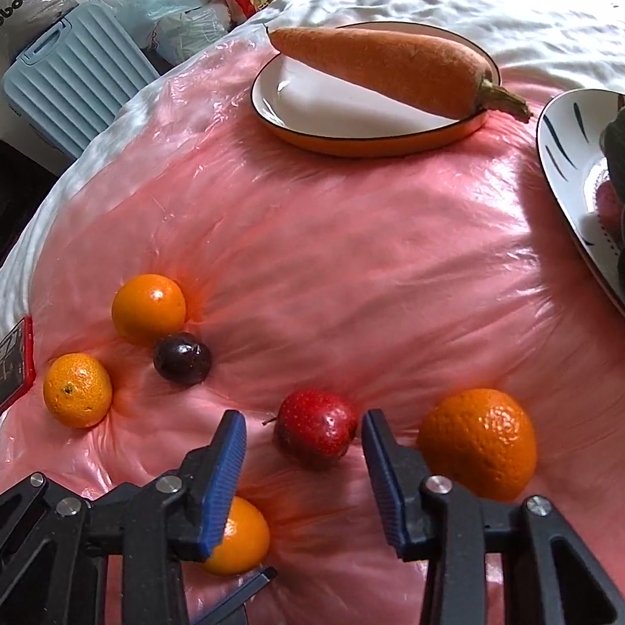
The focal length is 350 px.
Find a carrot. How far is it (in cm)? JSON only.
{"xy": [383, 71], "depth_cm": 15.7}
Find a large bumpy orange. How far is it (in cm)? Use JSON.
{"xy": [480, 442], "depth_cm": 9.0}
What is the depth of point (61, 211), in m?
0.237
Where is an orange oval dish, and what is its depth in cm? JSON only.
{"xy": [358, 142], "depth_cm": 15.9}
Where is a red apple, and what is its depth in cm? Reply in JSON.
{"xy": [316, 428], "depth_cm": 11.4}
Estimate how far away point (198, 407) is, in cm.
15.5
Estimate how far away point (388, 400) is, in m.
0.128
